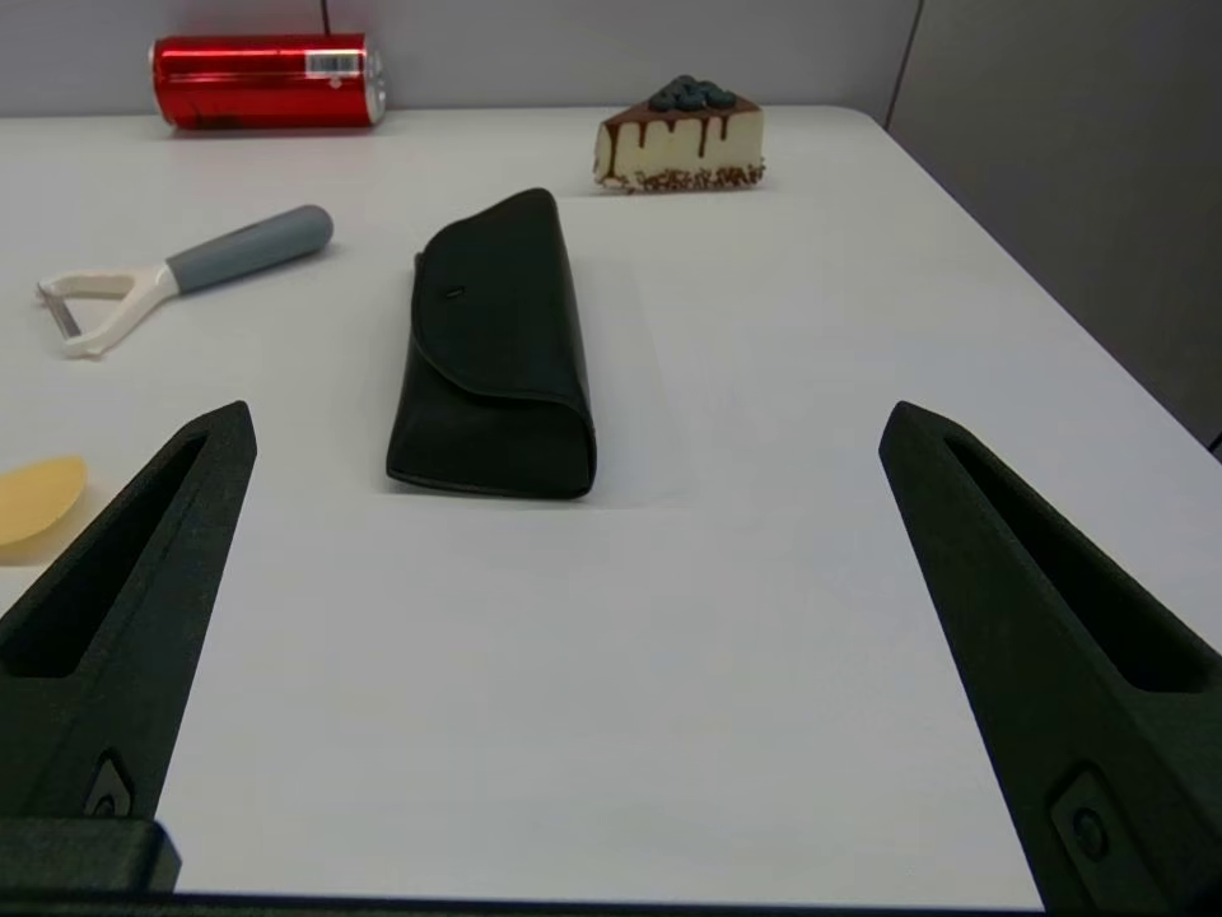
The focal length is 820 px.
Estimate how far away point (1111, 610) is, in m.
0.090
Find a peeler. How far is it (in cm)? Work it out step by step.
Location: (292, 233)
Opposite edges: (56, 321), (325, 244)
Size in the image = √((325 − 56)² + (321 − 244)²) = 280 px
Physical size ≈ 13.1 cm
Distance from the camera = focal length × physical size ÷ size in the image = 820 × 13.1 ÷ 280 = 38.4 cm
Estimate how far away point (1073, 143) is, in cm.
61.6
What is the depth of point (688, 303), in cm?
37.8
